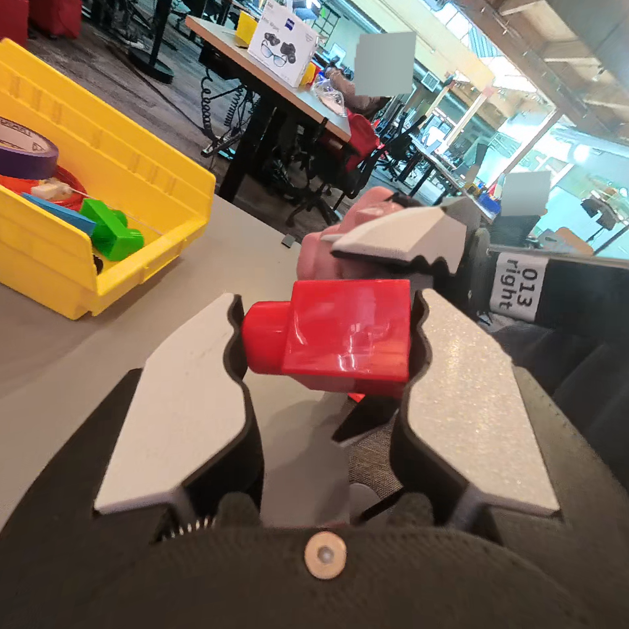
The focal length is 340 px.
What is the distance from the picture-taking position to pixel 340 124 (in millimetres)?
1634

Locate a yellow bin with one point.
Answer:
[68, 196]

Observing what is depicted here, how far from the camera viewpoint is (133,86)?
8.803 ft

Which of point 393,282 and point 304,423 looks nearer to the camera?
point 393,282

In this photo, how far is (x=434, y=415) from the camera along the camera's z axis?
73 millimetres

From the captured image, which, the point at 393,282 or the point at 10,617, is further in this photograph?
the point at 393,282

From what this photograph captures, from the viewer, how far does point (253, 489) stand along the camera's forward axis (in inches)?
10.94

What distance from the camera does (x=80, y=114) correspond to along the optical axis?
398 mm

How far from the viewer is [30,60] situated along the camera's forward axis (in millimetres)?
380

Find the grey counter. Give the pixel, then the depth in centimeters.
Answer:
[11,353], 26.0 centimeters

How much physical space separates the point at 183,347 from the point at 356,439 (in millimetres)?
71

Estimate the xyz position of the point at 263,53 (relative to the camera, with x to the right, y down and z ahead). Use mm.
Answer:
(-217, -1144, 1520)

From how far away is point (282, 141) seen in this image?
2.663 meters

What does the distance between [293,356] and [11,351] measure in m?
0.270

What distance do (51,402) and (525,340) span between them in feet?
1.446

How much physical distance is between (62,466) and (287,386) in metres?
0.318

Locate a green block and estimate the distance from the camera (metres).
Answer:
(114, 231), 0.355 metres

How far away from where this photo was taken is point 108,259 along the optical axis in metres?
0.368

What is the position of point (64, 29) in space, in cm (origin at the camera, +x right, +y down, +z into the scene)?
(-176.4, -201.6, 252.2)

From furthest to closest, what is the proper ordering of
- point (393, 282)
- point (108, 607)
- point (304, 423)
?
1. point (304, 423)
2. point (393, 282)
3. point (108, 607)

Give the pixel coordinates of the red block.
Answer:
(346, 332)
